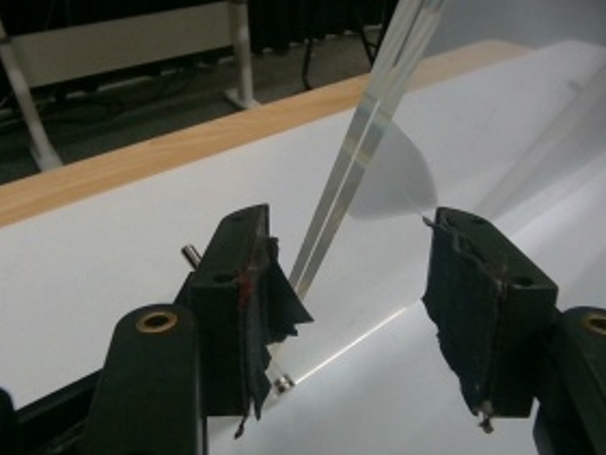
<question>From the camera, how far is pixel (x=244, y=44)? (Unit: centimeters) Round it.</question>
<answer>175cm</answer>
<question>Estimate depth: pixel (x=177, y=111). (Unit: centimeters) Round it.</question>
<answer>189cm</answer>
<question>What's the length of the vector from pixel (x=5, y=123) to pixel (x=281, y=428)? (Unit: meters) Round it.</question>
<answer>2.06m</answer>
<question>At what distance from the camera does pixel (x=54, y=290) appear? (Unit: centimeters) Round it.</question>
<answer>23cm</answer>
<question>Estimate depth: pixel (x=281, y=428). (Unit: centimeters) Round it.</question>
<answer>17cm</answer>
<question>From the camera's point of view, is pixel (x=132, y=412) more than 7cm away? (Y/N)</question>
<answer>N</answer>
